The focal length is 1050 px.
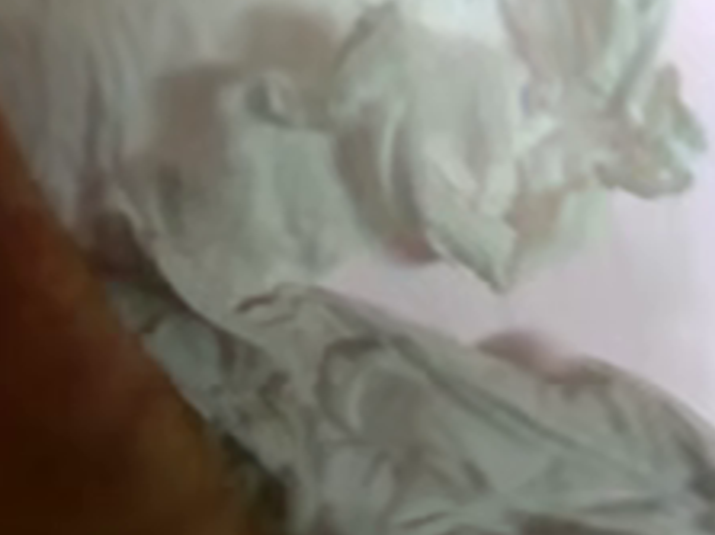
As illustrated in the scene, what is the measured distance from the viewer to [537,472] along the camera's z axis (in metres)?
0.109

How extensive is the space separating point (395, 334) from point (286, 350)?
0.037 feet

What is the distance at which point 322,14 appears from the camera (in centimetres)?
9.8

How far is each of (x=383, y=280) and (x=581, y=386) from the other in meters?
0.024

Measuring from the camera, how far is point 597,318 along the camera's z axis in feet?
0.380

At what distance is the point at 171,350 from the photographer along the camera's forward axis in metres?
0.094

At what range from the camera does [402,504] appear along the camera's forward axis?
102 mm

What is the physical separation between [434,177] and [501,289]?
0.015 m

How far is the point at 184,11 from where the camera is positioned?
93 millimetres

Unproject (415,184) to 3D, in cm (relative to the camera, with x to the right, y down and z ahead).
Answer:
(0.5, -0.8, 10.3)

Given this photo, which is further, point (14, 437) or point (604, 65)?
point (604, 65)

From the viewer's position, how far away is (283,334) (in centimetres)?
9.9

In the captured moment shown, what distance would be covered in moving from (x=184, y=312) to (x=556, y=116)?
0.134ft

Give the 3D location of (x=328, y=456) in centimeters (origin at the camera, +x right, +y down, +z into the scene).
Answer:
(-0.3, 1.8, 9.9)

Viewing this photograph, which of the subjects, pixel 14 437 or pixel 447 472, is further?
pixel 447 472

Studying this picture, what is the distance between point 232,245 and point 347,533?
29 millimetres

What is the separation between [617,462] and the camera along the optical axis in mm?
114

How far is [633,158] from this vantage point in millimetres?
112

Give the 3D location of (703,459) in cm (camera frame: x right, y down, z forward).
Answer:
(3.5, 2.0, 12.0)

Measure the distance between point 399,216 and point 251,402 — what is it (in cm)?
2.3
